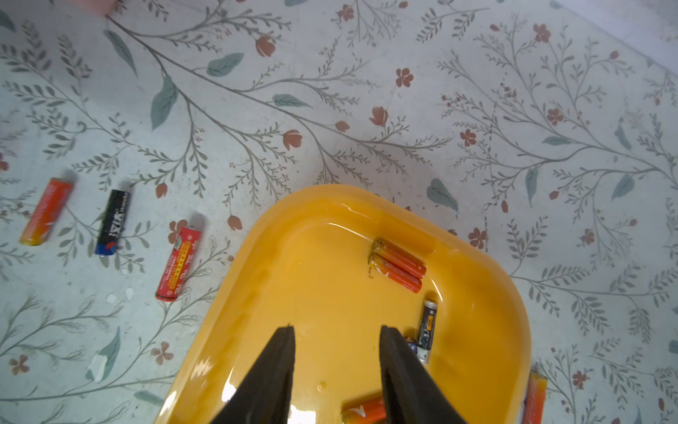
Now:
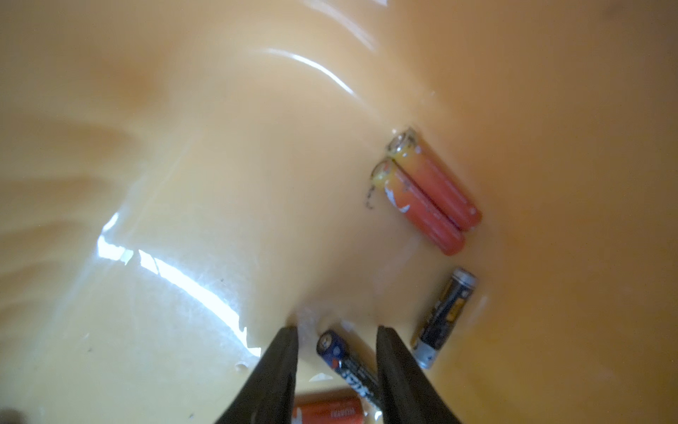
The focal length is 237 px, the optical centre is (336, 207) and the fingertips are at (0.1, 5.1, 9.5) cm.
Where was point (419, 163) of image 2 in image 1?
[387, 252]
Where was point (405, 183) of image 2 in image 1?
[383, 262]
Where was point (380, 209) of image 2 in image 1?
[376, 277]
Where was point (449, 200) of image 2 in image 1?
[407, 265]
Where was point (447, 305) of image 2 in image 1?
[425, 321]
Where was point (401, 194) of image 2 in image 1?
[383, 268]
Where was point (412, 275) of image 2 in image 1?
[402, 309]
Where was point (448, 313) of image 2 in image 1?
[427, 325]
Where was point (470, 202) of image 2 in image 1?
[418, 264]
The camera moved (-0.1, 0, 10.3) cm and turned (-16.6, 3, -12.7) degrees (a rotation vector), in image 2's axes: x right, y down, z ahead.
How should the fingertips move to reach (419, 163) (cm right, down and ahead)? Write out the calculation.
Match in image 1: (387, 252)
Lens distortion: small
Corrected for the turn = (387, 252) rotated by (16.6, -3, 12.7) degrees = (370, 192)
Parallax in x = 370 - 419 = -49 px
Pixels from centre = 370 - 336 = 34 px
Depth = (focal length · move right - pixels from centre · move ahead) / parallax = (237 · (-0.1) - 34 · 10.3) / (-49) = (-23.7 - 350.2) / (-49) = -373.9 / (-49) = 7.6 cm
Right of the camera = (x - centre x) · depth / focal length = (419 - 336) · 7.6 / 237 = 2.7 cm
Down from the camera = (y - centre y) · depth / focal length = (163 - 207) · 7.6 / 237 = -1.4 cm
From the fingertips = (right, down, depth) - fingertips = (2.7, -1.4, 7.6) - (0.1, 5.1, 9.5) = (2.6, -6.5, -1.9) cm
Between the fingers? no
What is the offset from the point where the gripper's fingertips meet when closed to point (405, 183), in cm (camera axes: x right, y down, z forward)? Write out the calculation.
Match in image 1: (383, 262)
Lens distortion: small
Corrected for the turn = (383, 262) rotated by (16.6, -3, 12.7) degrees = (364, 200)
Parallax in x = 364 - 405 = -41 px
Pixels from centre = 364 - 336 = 28 px
Depth = (focal length · move right - pixels from centre · move ahead) / parallax = (237 · (-0.1) - 28 · 10.3) / (-41) = (-23.7 - 288.4) / (-41) = -312.1 / (-41) = 7.6 cm
Right of the camera = (x - centre x) · depth / focal length = (405 - 336) · 7.6 / 237 = 2.2 cm
Down from the camera = (y - centre y) · depth / focal length = (183 - 207) · 7.6 / 237 = -0.8 cm
From the fingertips = (right, down, depth) - fingertips = (2.2, -0.8, 7.6) - (0.1, 5.1, 9.5) = (2.1, -5.9, -1.9) cm
Between the fingers? no
